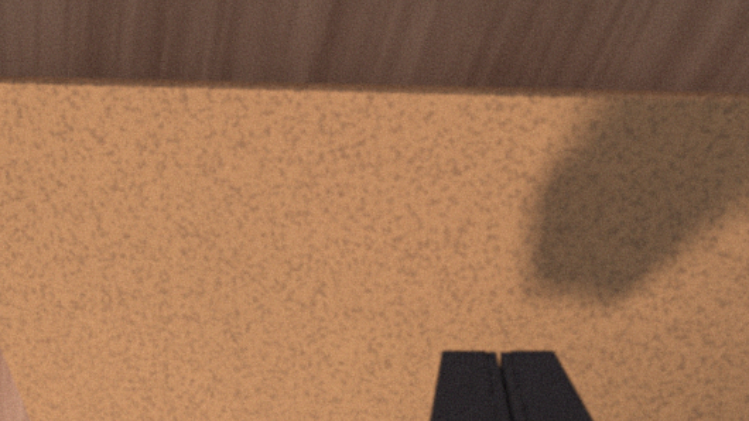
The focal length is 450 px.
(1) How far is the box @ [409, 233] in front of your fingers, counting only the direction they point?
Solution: about 2.3 centimetres
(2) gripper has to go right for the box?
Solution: nope
